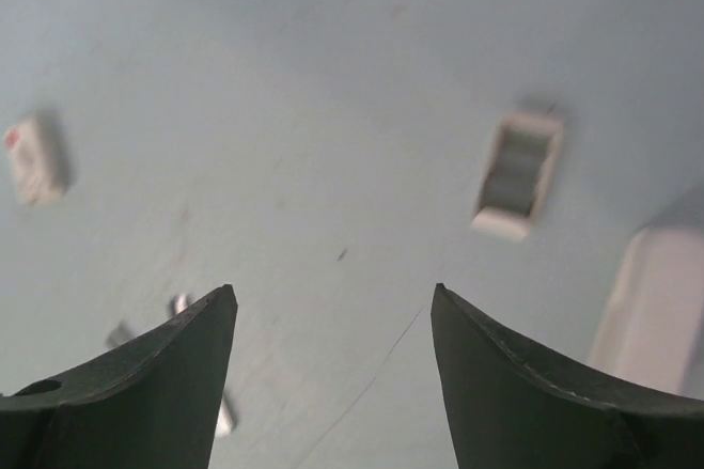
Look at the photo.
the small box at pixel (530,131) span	0.070 metres.
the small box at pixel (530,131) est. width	0.033 metres.
